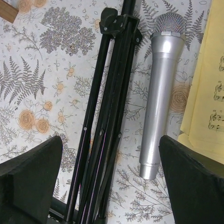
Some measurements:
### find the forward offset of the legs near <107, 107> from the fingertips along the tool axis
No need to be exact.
4 inches

